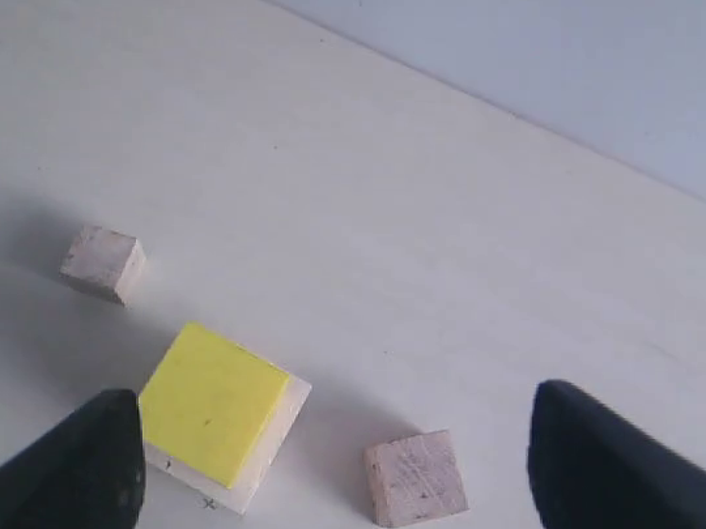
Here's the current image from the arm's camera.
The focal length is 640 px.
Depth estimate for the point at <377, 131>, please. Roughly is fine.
54 centimeters
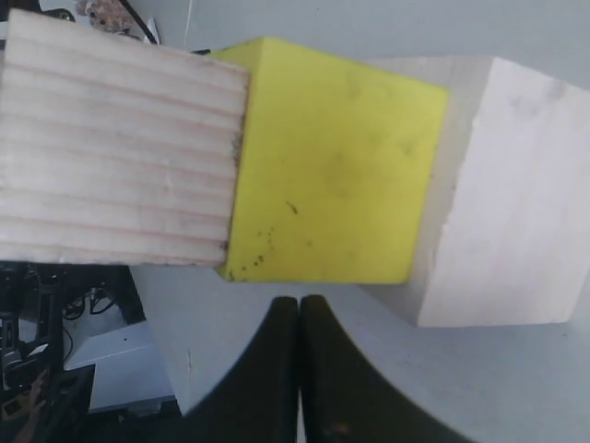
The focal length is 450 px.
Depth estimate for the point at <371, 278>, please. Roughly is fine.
14 centimeters
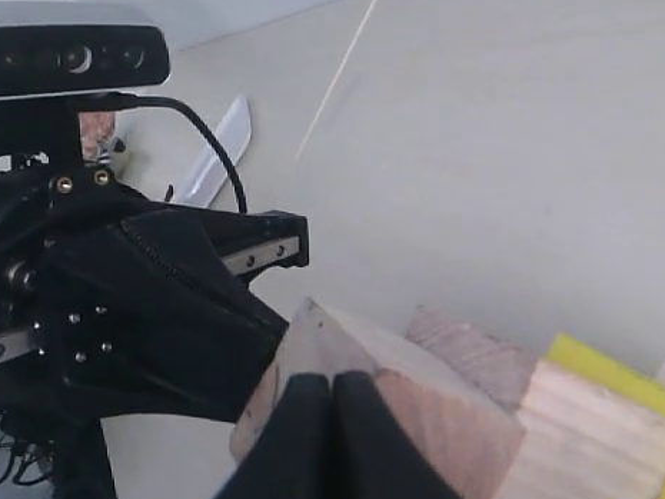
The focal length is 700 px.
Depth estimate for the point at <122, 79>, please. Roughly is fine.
24 centimeters
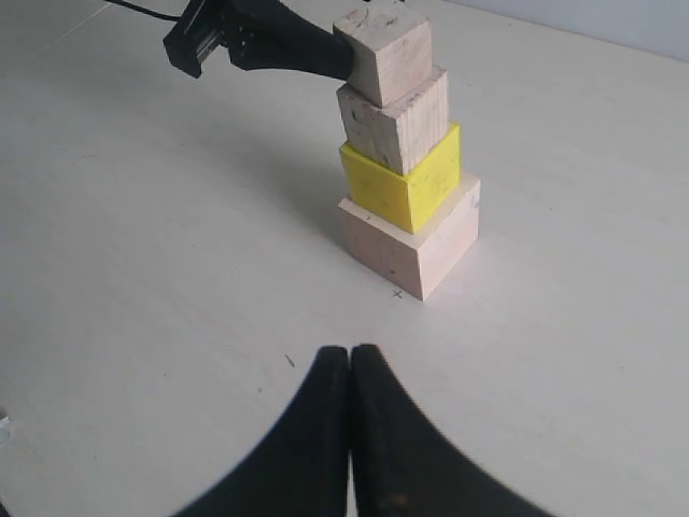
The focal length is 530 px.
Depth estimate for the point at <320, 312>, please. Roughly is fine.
46 centimeters
